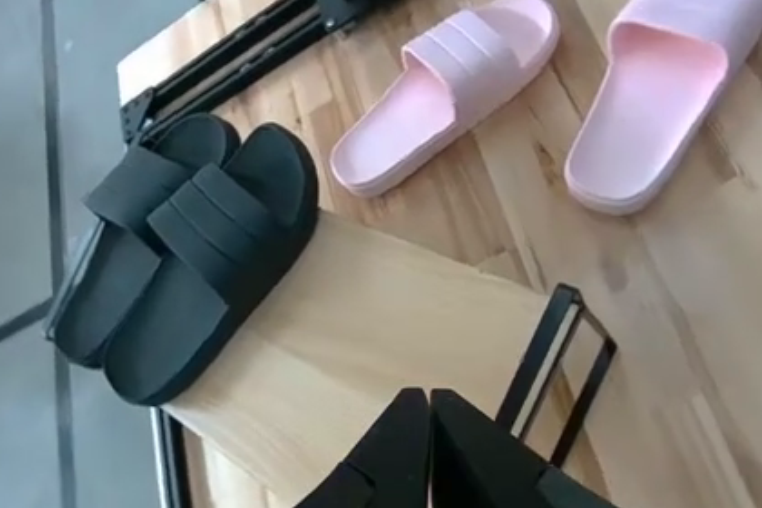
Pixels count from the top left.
Find the true width of the black slide at x=231, y=224. (in centimetres) Don't use digits.
Answer: Ten centimetres
Determine the length of the black slide at x=231, y=224. (in centimetres) Don't use digits.
Answer: Twenty-four centimetres
Along the viewing direction, how far away is the black slide at x=231, y=224 (centimetres)? Don't use digits.
Answer: Forty-one centimetres
